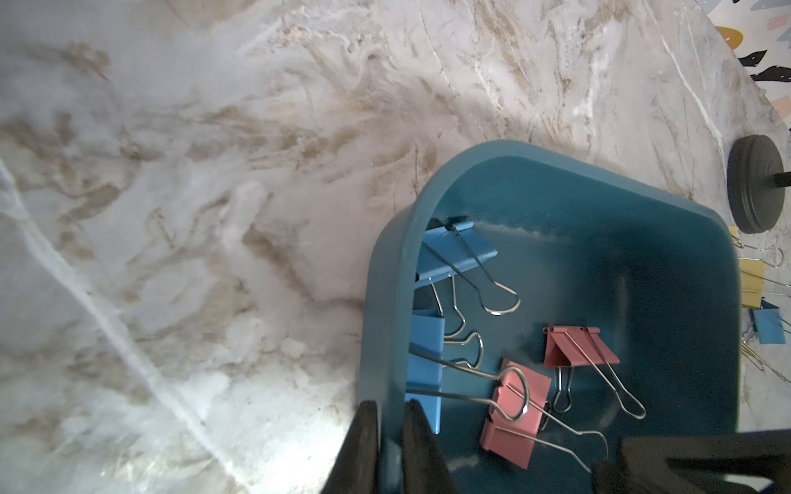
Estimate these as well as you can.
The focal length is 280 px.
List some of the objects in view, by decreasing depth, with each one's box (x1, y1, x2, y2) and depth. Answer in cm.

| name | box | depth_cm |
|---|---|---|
| pink binder clip | [543, 326, 646, 419] | 19.2 |
| pink binder clip | [480, 359, 608, 473] | 16.6 |
| blue binder clip | [415, 220, 498, 289] | 14.8 |
| blue binder clip | [405, 310, 445, 434] | 12.4 |

